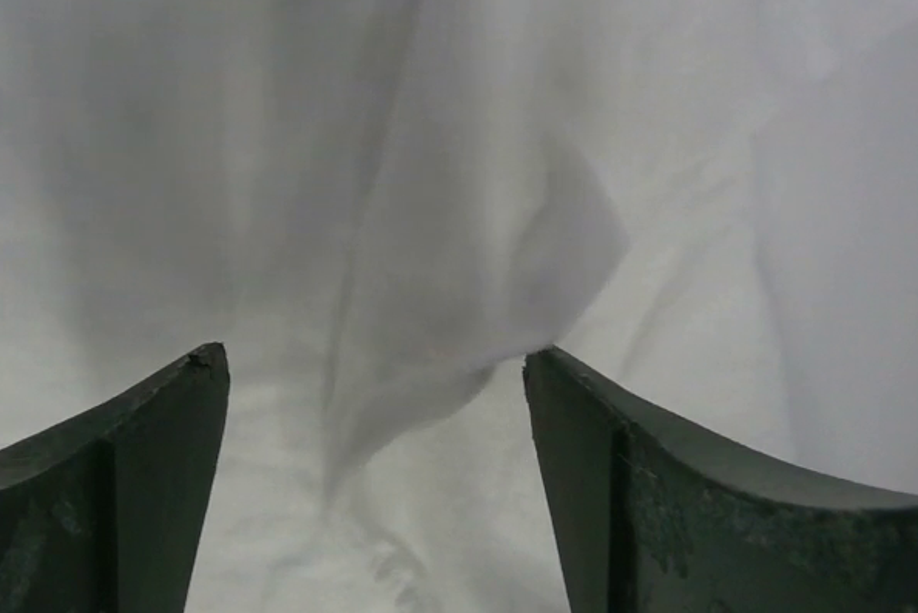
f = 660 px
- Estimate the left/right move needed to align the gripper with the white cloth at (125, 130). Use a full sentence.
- The left/right displacement of the white cloth at (125, 130) relative to the tool tip is 5.6 cm to the left.
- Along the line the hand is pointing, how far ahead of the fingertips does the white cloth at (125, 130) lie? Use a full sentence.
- The remaining forward travel before the fingers are even with the white cloth at (125, 130) is 3.9 cm.
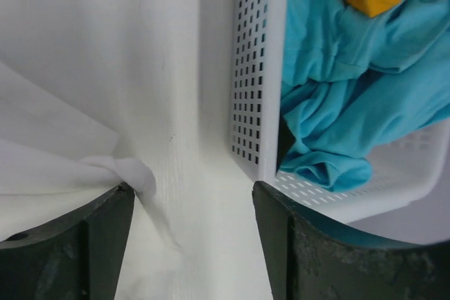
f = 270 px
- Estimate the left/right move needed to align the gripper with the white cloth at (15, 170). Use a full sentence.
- The left/right displacement of the white cloth relative to the tool tip is 14.4 cm to the left.
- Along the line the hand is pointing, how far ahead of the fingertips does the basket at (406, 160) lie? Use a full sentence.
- The remaining forward travel before the fingers are even with the basket is 12.0 cm.
